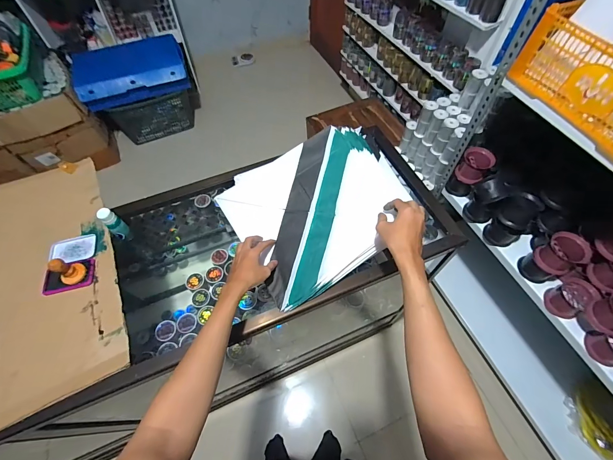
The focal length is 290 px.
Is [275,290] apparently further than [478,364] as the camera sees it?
No

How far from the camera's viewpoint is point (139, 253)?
1.199 metres

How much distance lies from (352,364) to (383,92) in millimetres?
1647

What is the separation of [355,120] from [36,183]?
1.503m

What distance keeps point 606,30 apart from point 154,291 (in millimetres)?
1557

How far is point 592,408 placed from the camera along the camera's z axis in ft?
3.924

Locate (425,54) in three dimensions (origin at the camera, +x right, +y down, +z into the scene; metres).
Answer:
(0.588, -0.868, 1.456)

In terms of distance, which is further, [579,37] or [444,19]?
[444,19]

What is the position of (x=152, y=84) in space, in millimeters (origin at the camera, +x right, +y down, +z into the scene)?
(-997, -943, 1900)

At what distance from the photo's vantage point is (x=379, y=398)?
131.1cm

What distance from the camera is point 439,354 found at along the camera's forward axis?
15.83 inches

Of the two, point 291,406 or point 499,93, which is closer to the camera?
point 499,93

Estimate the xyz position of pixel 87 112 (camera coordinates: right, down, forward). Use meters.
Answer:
(-1.391, -0.747, 1.868)

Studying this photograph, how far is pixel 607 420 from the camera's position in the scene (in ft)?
3.814

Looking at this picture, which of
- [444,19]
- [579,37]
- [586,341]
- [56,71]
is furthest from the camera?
[56,71]

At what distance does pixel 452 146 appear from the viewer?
1.096 m

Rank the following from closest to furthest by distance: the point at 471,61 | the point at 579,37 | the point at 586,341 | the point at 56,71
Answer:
the point at 579,37
the point at 586,341
the point at 471,61
the point at 56,71

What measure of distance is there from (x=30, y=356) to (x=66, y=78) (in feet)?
7.183

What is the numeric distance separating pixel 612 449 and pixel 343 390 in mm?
1054

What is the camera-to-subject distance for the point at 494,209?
1.047 metres

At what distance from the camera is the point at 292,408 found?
1.360 meters

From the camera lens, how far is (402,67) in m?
1.622

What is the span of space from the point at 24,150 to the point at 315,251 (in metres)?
2.218
